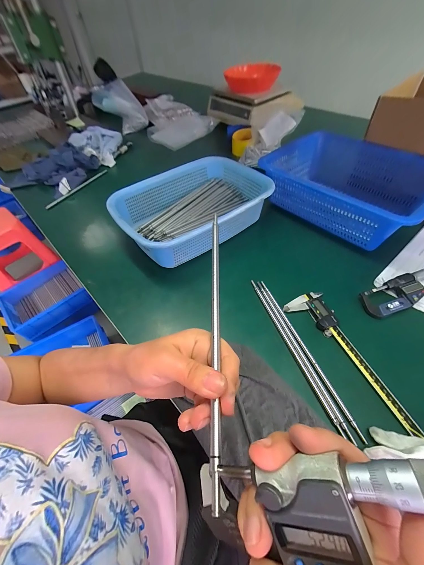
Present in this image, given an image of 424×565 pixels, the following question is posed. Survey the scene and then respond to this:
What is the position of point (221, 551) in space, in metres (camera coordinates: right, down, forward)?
(0.013, 0.384, 0.290)

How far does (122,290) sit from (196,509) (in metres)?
0.372

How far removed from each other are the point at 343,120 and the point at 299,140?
455 mm

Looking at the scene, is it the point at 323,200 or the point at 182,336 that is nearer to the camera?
the point at 182,336

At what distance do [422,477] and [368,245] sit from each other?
47.8 cm

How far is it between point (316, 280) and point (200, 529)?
0.455 meters

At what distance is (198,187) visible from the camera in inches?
24.21

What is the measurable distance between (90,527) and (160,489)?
0.492 ft

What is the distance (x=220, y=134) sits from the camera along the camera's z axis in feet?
2.917

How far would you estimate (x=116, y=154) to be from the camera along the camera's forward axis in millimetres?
777

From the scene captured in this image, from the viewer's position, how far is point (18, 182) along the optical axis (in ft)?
2.199

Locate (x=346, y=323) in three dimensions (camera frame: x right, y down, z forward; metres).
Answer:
(0.258, 0.082, 0.429)

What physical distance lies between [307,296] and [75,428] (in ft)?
1.281

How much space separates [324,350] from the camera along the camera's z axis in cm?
36.1

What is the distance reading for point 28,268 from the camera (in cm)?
119.1

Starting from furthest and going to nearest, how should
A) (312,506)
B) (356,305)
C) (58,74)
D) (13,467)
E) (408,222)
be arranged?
(58,74)
(356,305)
(408,222)
(13,467)
(312,506)

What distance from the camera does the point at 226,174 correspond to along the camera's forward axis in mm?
611

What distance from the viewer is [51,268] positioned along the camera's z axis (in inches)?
43.17

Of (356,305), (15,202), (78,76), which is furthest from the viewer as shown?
(15,202)

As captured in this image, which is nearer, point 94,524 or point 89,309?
point 94,524

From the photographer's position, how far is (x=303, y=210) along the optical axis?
0.558 meters

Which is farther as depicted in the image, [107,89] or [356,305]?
[107,89]

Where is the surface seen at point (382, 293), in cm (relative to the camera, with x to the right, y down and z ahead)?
(30.7, 2.3, 40.5)
